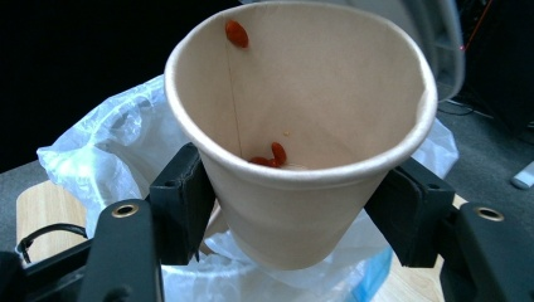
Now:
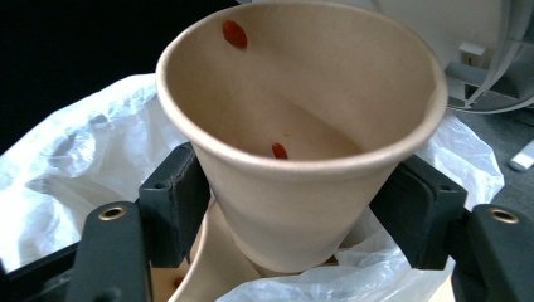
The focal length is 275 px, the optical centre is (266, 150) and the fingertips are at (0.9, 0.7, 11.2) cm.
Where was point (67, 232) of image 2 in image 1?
[127, 179]
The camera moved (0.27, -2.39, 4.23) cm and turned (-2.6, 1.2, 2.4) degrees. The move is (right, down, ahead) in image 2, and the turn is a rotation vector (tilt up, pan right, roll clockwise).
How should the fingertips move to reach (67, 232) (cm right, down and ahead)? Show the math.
Match in image 1: (127, 179)
Lens distortion: small
Corrected for the turn = (127, 179) rotated by (2.6, -1.2, -2.4) degrees = (121, 173)
Parallax in y = 173 - 232 = -59 px
Pixels from centre = 173 - 150 = 23 px
Depth = (focal length × move down - pixels from centre × move ahead) / parallax = (275 × (-2.39) - 23 × 4.23) / (-59) = (-657.25 - 97.29) / (-59) = -754.54 / (-59) = 12.8 cm
Right of the camera = (x - centre x) × depth / focal length = (67 - 266) × 12.8 / 275 = -9.3 cm
Down from the camera = (y - centre y) × depth / focal length = (232 - 150) × 12.8 / 275 = 3.8 cm
From the fingertips = (right, down, depth) - fingertips = (-9.3, 3.8, 12.8) - (0.9, 0.7, 11.2) = (-10.2, 3.1, 1.6) cm
If I closed now, would that point be between the fingertips? no
